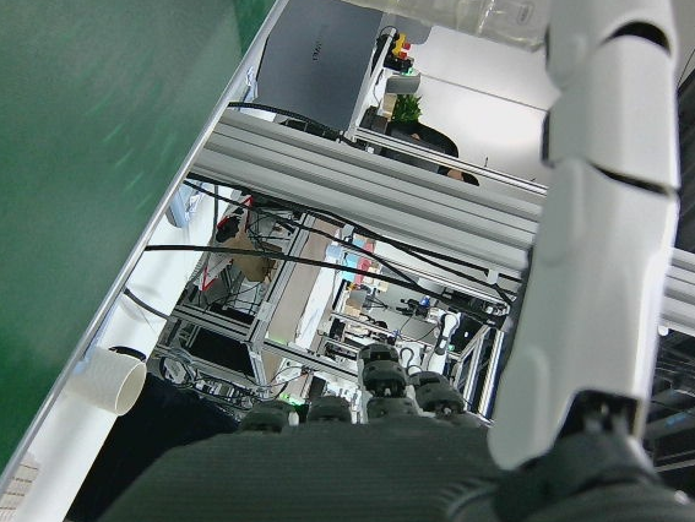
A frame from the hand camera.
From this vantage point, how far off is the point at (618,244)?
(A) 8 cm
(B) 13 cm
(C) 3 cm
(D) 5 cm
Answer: (A) 8 cm
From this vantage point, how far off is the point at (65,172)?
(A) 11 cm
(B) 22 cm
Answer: (B) 22 cm
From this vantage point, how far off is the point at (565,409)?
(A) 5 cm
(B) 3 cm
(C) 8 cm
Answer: (C) 8 cm
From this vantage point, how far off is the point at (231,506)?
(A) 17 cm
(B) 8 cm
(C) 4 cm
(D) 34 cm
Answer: (B) 8 cm
